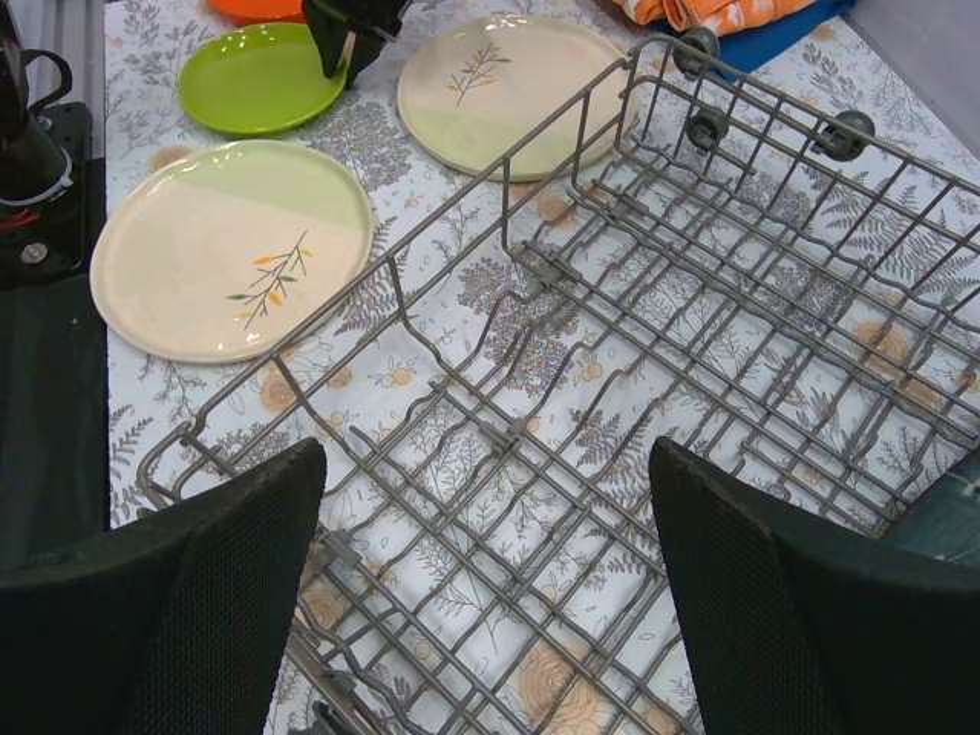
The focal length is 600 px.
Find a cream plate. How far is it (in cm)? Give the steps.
Pixel: (225, 248)
Opposite edges: (122, 335), (332, 159)
Apparent size = sqrt((332 - 122)^2 + (335 - 159)^2) = 274 px
Actual size ≈ 20.9 cm
Distance = focal length * actual size / apparent size = 600 * 20.9 / 274 = 45.8 cm
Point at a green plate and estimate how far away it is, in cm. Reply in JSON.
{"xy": [253, 83], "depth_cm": 54.4}
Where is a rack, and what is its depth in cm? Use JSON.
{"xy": [746, 299], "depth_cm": 42.6}
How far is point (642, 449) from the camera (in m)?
0.38
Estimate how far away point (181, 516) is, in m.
0.09
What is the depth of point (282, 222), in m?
0.47
